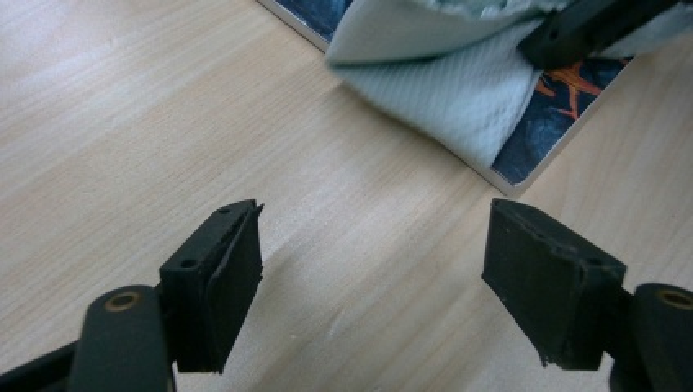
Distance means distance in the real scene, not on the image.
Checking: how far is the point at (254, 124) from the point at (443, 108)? 71 millimetres
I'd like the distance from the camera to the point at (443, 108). 121 millimetres
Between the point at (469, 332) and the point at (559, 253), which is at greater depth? The point at (469, 332)
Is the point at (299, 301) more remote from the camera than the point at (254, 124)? Nope
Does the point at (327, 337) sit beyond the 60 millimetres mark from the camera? Yep
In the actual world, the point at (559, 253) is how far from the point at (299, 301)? 74 millimetres
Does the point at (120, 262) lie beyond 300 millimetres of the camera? Nope
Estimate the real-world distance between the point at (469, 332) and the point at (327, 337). 44 millimetres
